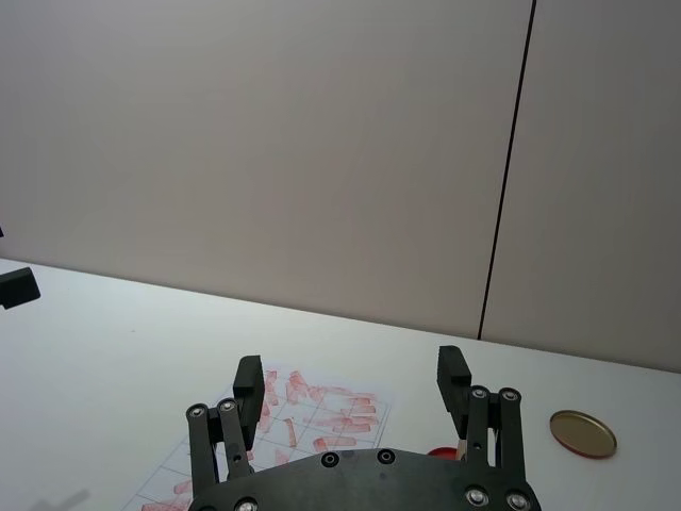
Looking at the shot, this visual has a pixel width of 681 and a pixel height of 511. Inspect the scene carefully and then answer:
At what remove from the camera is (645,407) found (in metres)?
0.534

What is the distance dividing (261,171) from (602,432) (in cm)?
57.6

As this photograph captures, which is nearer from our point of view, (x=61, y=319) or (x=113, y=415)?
(x=113, y=415)

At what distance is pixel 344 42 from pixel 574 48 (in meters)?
0.291

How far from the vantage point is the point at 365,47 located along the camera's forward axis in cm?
56.6

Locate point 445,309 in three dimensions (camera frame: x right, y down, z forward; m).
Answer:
(0.158, 0.082, 0.642)

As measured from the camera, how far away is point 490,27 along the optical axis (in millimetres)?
521

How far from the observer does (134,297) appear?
69.6 cm

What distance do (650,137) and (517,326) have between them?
301mm

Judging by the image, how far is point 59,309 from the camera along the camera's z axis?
66.5 centimetres

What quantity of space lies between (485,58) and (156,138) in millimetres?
510

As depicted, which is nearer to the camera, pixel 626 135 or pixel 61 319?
pixel 626 135

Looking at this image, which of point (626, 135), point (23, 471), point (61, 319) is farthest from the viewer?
point (61, 319)

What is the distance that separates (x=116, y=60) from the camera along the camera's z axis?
0.644 meters

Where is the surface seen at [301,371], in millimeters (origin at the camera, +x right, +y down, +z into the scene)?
(-56, 157, 570)

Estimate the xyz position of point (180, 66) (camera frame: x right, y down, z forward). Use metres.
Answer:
(-0.245, -0.286, 0.627)

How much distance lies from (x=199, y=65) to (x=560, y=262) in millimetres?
600

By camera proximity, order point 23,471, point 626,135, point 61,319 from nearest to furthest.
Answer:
point 23,471
point 626,135
point 61,319

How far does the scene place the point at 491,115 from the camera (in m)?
0.554

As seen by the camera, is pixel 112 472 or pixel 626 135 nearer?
pixel 112 472

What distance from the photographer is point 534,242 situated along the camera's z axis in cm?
58.4

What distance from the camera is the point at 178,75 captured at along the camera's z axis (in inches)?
24.89

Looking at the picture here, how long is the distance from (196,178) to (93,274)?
312 mm
